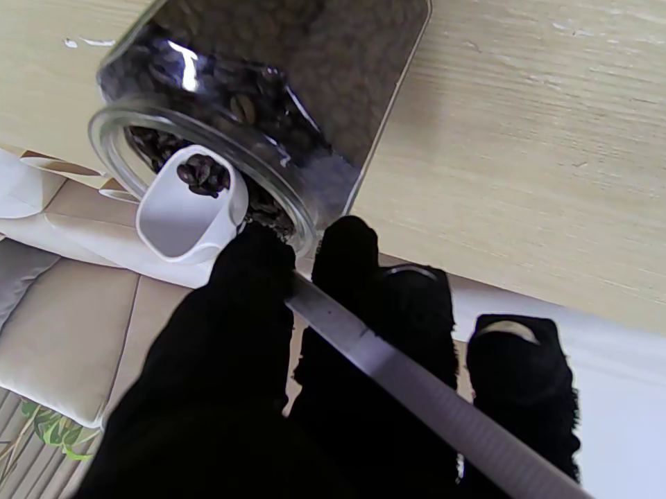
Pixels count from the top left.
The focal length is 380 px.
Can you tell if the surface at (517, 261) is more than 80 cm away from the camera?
no

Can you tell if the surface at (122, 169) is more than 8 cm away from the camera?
yes

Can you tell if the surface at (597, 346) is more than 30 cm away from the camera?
yes

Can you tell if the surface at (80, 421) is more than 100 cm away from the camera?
no

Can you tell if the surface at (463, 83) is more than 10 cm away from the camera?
yes

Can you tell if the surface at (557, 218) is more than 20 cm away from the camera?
yes

